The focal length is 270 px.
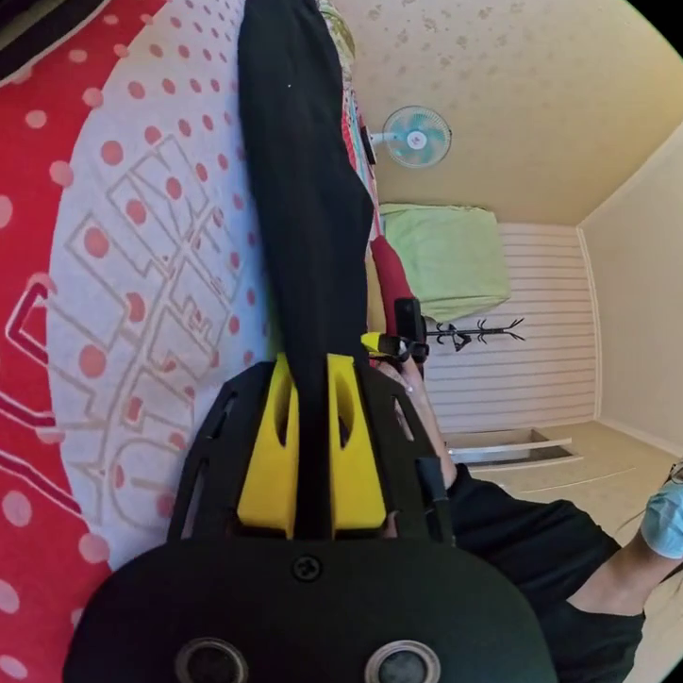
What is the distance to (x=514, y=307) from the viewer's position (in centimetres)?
244.8

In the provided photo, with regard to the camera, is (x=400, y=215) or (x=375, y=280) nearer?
(x=375, y=280)

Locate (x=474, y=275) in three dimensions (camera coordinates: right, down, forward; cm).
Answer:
(126.9, -63.1, 234.0)

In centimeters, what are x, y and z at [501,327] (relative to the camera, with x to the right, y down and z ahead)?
(164.6, -16.1, 248.7)

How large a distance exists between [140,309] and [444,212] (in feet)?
9.133

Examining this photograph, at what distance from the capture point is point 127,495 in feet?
0.231

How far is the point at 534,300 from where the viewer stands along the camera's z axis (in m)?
2.391

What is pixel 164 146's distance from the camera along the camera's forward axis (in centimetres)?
9.6

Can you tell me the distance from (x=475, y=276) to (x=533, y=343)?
0.962m

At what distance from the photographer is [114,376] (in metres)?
0.076

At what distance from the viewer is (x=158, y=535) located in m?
0.077

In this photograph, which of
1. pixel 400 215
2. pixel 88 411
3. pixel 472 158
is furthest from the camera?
pixel 400 215

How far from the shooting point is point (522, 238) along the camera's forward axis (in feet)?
7.869

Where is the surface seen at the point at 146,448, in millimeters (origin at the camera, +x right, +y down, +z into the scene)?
(-79, 42, 84)

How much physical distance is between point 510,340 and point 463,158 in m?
1.778

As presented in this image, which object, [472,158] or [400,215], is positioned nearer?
[472,158]

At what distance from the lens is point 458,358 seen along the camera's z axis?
2.608 m

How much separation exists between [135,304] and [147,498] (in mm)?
81

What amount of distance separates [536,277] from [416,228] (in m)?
1.394

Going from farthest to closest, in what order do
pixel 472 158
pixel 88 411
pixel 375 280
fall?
pixel 472 158, pixel 375 280, pixel 88 411

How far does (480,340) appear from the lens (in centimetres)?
254.4

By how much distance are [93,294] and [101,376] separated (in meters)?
0.030

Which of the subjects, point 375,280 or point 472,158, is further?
point 472,158
